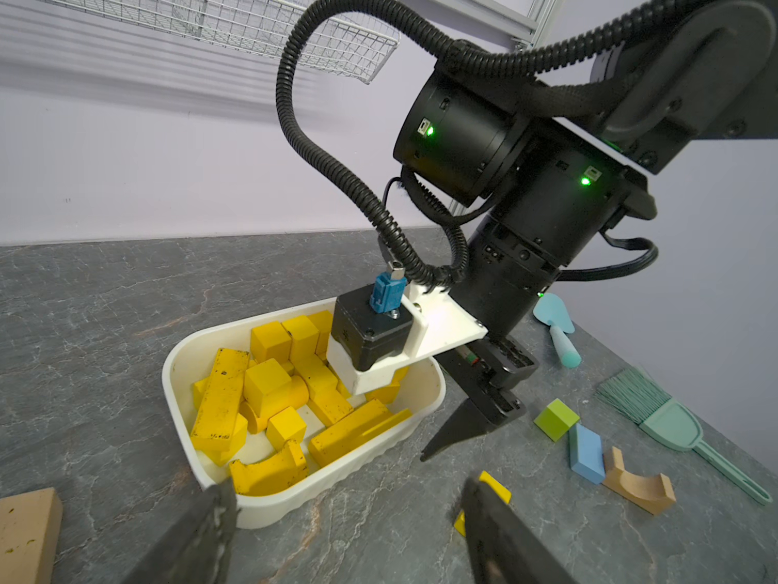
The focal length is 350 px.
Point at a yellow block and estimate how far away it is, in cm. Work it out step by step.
Location: (213, 427)
Opposite edges: (207, 450), (233, 350)
Apparent span = sqrt((233 - 207)^2 + (450 - 350)^2) = 103 px
True span ≈ 8.7 cm
Distance = focal length * true span / apparent span = 350 * 8.7 / 103 = 29.6 cm
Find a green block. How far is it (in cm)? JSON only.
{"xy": [558, 416], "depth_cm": 40.3}
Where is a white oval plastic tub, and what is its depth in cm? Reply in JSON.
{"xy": [189, 358], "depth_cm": 31.1}
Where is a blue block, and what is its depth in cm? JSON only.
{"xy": [585, 440], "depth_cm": 40.2}
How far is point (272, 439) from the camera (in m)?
0.32
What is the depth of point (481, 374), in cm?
23.5
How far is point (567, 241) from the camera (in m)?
0.19
